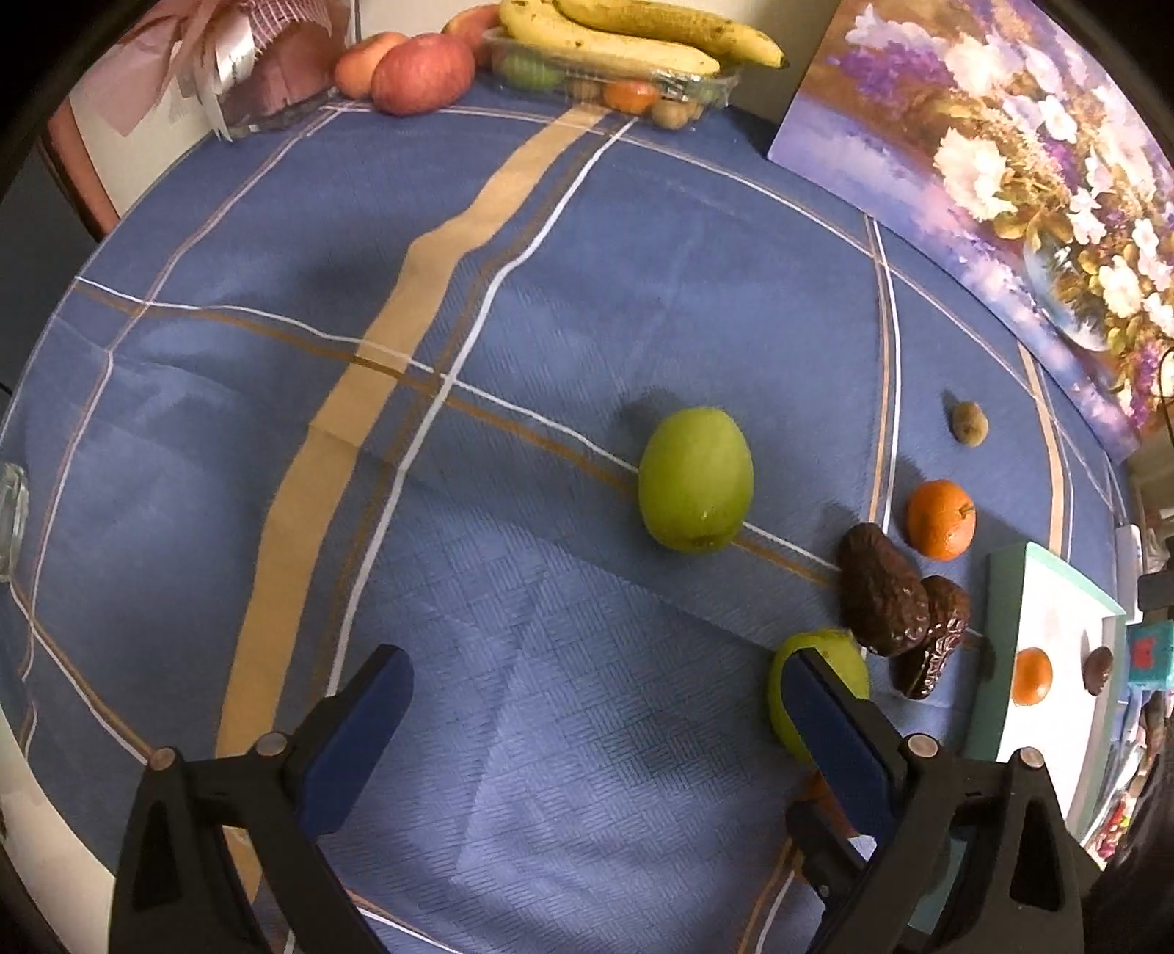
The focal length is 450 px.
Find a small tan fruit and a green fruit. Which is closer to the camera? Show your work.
Small tan fruit: at (968, 422), depth: about 18.6 cm
Green fruit: at (695, 465), depth: about 13.4 cm
Comparison: 13.4 < 18.6
Answer: green fruit
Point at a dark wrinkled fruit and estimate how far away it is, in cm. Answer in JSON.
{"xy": [882, 594], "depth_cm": 14.3}
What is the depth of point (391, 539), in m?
0.144
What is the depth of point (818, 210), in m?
0.229
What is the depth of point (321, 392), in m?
0.151
